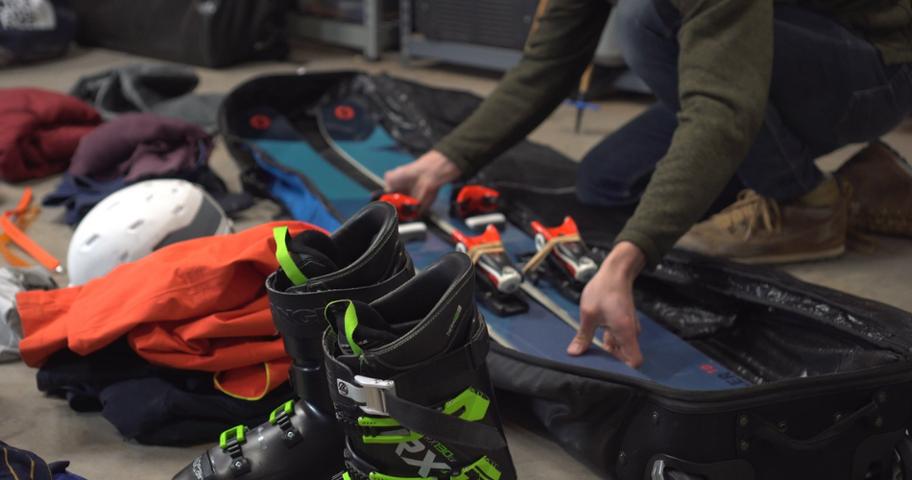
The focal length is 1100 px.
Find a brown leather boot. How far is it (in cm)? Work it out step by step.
Pixel: (776, 228)
Edge pixels: (678, 242), (845, 217)
Size in pixels = sqrt((845 - 678)**2 + (242 - 217)**2) = 169 px
Real size ~ 30.1 cm
Depth = focal length * real size / size in pixels = 1100 * 30.1 / 169 = 195.9 cm
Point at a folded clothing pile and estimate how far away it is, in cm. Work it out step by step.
Pixel: (166, 340)
Edge pixels: (28, 363), (270, 320)
Size in pixels = sqrt((270 - 28)**2 + (363 - 320)**2) = 246 px
Real size ~ 33.7 cm
Depth = focal length * real size / size in pixels = 1100 * 33.7 / 246 = 150.7 cm
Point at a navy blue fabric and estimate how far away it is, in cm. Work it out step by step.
Pixel: (150, 397)
Edge pixels: (37, 374), (265, 418)
Size in pixels = sqrt((265 - 37)**2 + (418 - 374)**2) = 232 px
Real size ~ 31.5 cm
Depth = focal length * real size / size in pixels = 1100 * 31.5 / 232 = 149.4 cm
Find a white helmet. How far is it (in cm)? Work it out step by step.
Pixel: (141, 225)
Edge pixels: (66, 255), (214, 200)
Size in pixels = sqrt((214 - 66)**2 + (255 - 200)**2) = 158 px
Real size ~ 25.8 cm
Depth = focal length * real size / size in pixels = 1100 * 25.8 / 158 = 179.6 cm
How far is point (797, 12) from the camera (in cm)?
175.3
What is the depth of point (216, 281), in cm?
150.8
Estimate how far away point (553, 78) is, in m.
1.924
